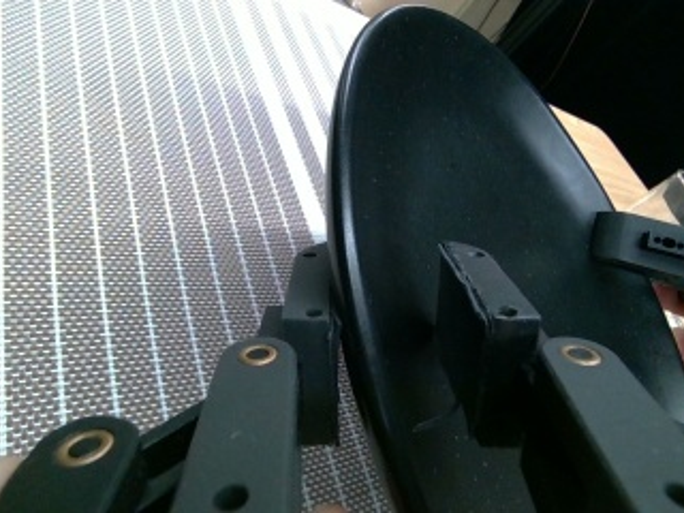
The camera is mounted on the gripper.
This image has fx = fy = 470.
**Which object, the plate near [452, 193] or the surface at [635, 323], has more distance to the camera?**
The surface at [635, 323] is further.

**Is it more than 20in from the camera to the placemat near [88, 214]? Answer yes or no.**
No

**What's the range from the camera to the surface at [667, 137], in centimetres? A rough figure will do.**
The depth is 125cm.

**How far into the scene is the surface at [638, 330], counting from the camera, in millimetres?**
It's roughly 209mm from the lens.

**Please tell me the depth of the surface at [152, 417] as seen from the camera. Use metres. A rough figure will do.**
About 0.13m.

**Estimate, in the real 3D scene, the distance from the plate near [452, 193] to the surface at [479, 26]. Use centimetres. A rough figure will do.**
approx 201cm

